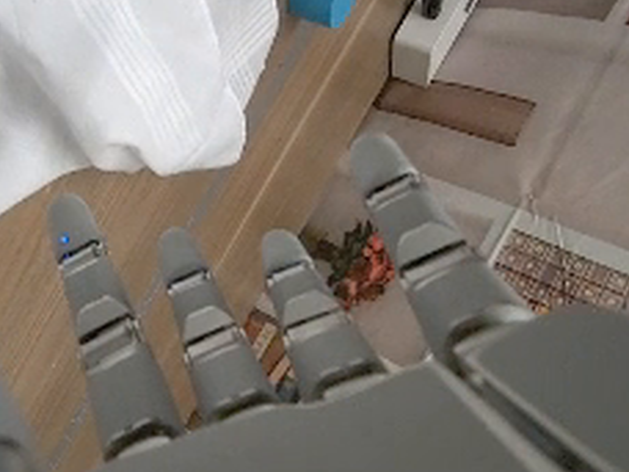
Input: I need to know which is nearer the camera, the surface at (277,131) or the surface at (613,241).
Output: the surface at (277,131)
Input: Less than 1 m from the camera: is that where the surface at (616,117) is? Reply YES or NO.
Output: YES
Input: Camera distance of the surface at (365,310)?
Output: roughly 0.711 m
